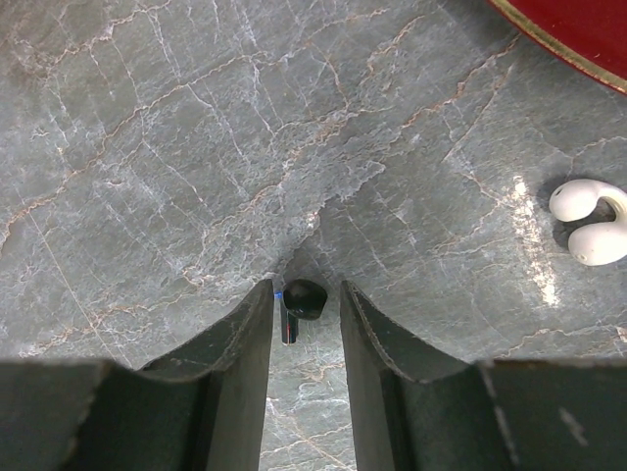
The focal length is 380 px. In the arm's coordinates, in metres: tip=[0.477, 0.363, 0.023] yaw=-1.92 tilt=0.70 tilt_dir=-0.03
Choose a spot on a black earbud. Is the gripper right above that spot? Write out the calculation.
Black earbud: at (303, 297)
Where the gripper would land: (307, 289)
Offset right in the image: about -0.002 m
Offset up in the image: about -0.004 m
Image right, in the arm's axes = (cos(yaw), sin(yaw)) = (cos(-1.92), sin(-1.92)) = (-0.342, -0.940)
Image up, in the arm's axes = (-sin(yaw), cos(yaw)) = (0.940, -0.342)
Move = offset right * image right + offset up * image up = -0.002 * (-0.342, -0.940) + (-0.004) * (0.940, -0.342) = (-0.003, 0.003) m
Goal = tip + move = (0.477, 0.363) + (-0.003, 0.003) = (0.474, 0.366) m
Distance to move = sqrt((-0.003)^2 + 0.003^2) = 0.004 m
Lined up (within 0.02 m)? 0.004 < 0.02, so yes
